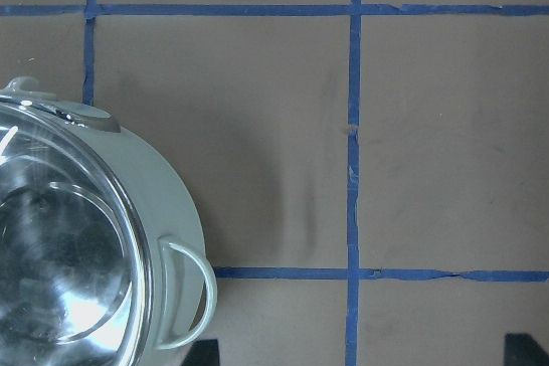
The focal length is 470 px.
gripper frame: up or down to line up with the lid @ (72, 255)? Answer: down
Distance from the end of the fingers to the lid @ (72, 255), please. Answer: 312mm
